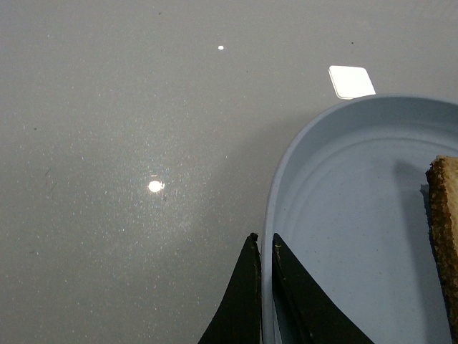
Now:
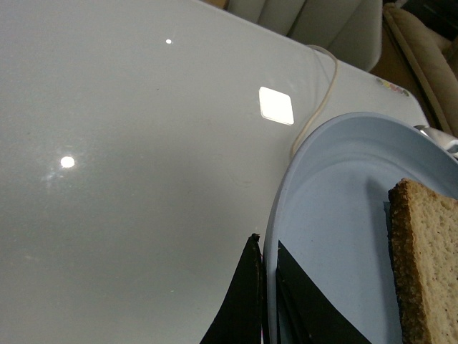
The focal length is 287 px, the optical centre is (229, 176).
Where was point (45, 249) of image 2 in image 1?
out of view
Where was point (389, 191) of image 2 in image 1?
moved
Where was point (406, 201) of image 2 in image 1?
moved
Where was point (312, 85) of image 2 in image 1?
out of view
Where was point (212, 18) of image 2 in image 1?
out of view
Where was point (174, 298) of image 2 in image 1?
out of view
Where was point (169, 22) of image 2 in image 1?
out of view
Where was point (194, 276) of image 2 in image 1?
out of view
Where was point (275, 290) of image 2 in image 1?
on the gripper
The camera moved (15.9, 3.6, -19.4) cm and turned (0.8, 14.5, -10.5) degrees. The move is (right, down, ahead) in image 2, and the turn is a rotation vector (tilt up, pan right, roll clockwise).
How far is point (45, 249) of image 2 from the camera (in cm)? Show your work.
Same point in image 1: out of view, so can't triangulate
Estimated depth ≈ 27.0 cm
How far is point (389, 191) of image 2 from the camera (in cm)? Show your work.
Same point in image 1: it moved, so can't triangulate
Estimated depth ≈ 16.4 cm
